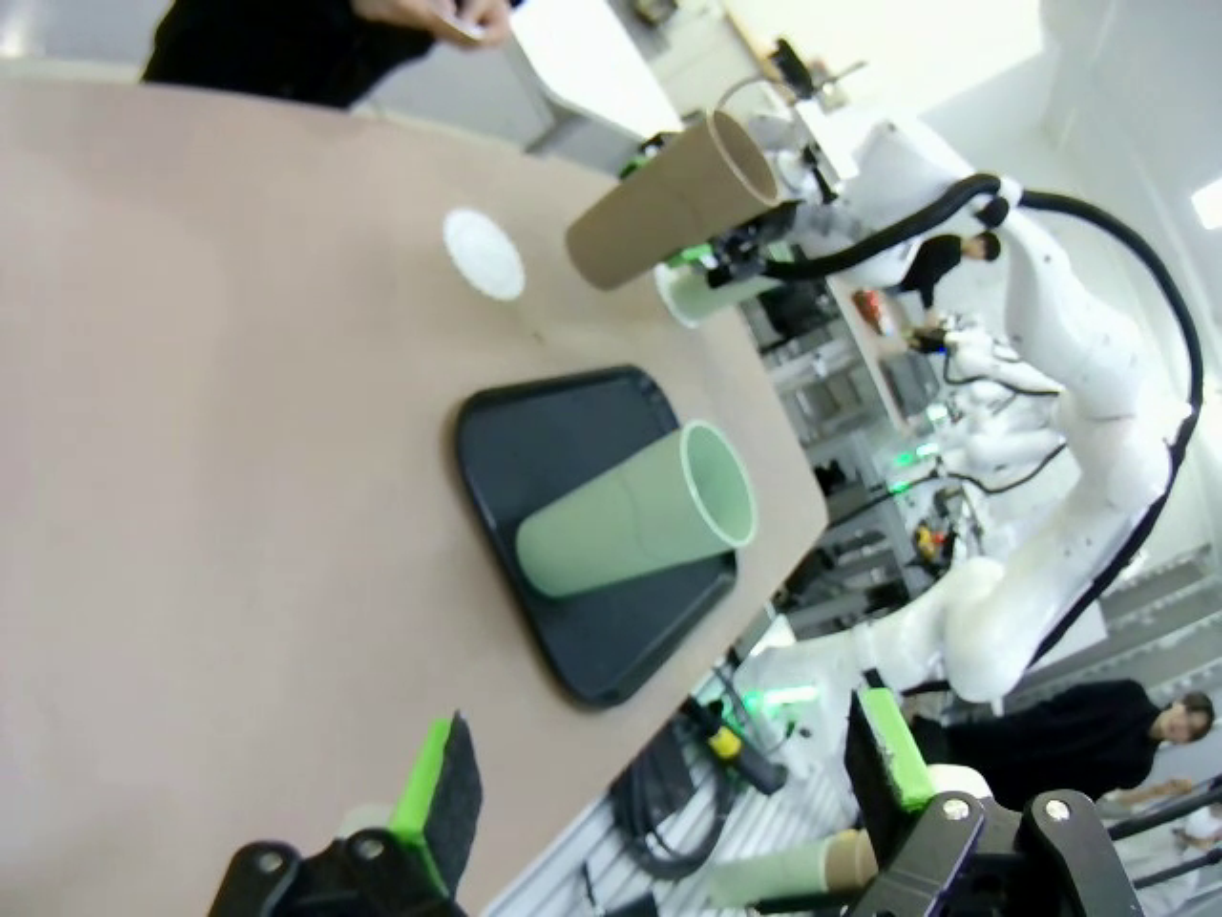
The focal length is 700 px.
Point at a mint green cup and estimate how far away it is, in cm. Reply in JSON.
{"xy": [676, 505], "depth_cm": 41.3}
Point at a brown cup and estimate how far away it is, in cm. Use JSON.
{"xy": [711, 180], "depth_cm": 46.6}
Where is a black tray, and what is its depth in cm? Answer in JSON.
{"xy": [531, 440], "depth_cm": 56.8}
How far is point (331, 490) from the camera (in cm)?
40.0
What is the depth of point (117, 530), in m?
0.283
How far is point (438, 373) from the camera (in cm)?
51.2
